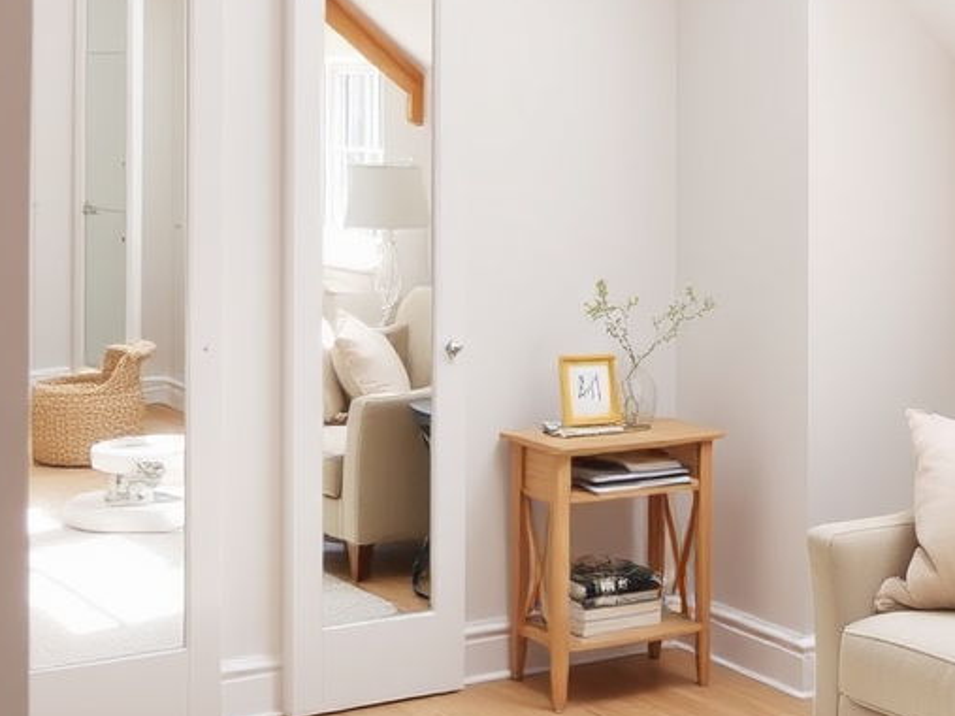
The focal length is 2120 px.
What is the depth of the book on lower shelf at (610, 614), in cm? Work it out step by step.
Edges: (568, 618), (662, 615)
True span ~ 22.6 cm
Span in pixels = sqrt((662 - 568)**2 + (618 - 615)**2) = 94 px
Distance from the camera = focal length * true span / span in pixels = 2120 * 22.6 / 94 = 509.7 cm
